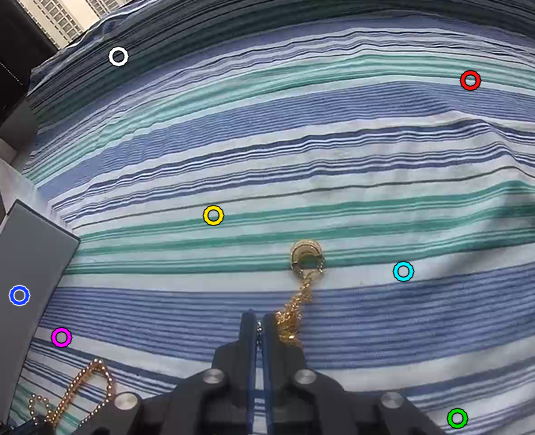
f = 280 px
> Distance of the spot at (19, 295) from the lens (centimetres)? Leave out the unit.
21.7
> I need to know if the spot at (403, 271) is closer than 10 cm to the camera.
nope
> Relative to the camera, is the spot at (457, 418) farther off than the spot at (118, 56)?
nope
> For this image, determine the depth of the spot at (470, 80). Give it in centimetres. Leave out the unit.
22.8
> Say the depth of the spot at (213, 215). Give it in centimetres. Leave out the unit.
23.5
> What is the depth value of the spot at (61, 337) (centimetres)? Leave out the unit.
22.4
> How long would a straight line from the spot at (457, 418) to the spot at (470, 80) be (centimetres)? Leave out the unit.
32.4
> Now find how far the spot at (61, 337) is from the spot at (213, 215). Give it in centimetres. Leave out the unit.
22.1
